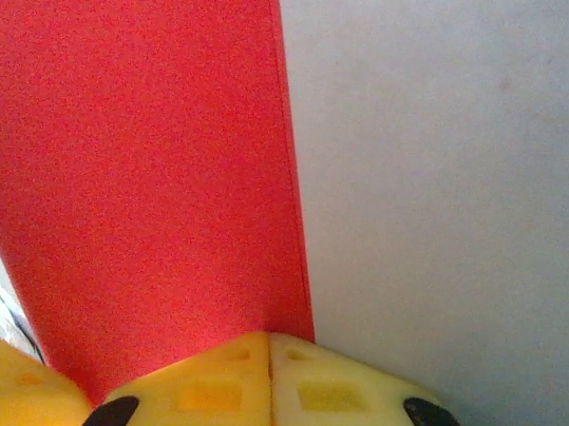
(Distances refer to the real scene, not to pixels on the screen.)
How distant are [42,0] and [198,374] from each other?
77 mm

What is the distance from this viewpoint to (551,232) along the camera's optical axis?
0.154 ft

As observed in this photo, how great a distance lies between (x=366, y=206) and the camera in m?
0.062

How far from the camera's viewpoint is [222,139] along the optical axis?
72 mm

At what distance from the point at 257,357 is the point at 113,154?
5.2 centimetres

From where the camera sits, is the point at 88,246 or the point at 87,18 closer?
the point at 87,18

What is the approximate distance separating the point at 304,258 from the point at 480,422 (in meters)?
0.037

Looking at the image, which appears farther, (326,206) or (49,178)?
(49,178)

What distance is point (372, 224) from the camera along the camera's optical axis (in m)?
0.062

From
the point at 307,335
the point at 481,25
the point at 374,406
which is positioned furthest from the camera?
the point at 307,335

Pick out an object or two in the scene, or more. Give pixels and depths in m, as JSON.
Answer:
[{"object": "paper", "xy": [132, 161], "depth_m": 0.086}]

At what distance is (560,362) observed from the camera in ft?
0.173

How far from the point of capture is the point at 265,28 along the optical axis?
0.060 m

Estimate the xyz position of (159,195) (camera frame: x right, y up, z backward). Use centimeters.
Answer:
(-2.6, 0.4, -8.6)

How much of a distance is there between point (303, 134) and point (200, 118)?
0.021 m

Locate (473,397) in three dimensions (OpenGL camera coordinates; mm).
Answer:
(28, -28, -63)

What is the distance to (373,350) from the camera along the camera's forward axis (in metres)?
0.074

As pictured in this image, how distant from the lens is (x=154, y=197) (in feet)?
0.287
